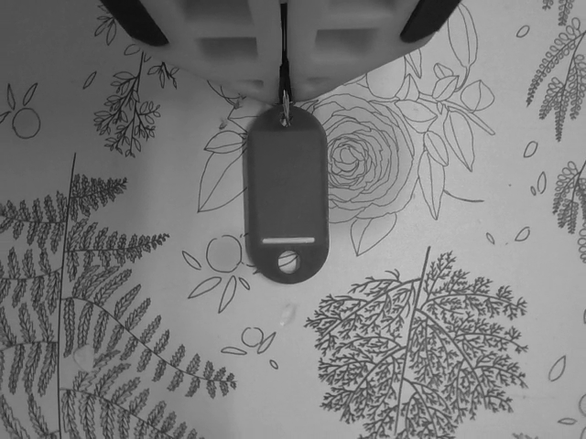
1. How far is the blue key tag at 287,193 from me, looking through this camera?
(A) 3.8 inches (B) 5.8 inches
A
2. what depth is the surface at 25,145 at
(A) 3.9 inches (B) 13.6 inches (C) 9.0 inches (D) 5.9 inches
A
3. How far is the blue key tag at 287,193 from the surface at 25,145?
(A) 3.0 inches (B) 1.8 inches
A
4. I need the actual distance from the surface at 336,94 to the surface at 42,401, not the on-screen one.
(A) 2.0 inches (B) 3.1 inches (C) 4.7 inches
C
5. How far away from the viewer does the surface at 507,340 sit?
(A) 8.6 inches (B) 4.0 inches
B
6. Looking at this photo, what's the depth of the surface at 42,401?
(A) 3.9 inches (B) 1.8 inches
A
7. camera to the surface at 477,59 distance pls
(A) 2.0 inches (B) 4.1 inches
B
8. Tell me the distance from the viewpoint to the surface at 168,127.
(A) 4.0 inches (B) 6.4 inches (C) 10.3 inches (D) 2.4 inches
A
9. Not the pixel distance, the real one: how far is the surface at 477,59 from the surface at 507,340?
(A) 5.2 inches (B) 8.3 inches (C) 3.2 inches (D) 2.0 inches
C
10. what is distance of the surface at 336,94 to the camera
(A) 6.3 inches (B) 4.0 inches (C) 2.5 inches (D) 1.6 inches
B
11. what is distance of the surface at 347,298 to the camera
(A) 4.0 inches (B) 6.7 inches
A
